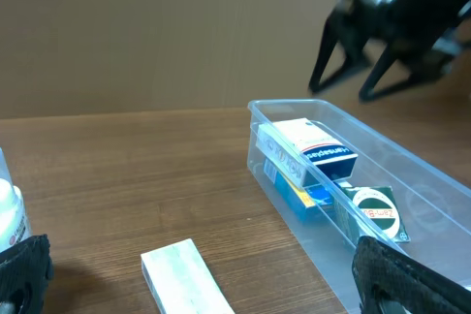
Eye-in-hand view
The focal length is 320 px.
<question>Does the container at (458, 227) have to shift right or left so it's in the horizontal middle of the photo?</question>
<answer>left</answer>
<question>Advancing 30 centimeters: do the gripper fingertips pass the container at (458, 227)?</question>
<answer>yep</answer>
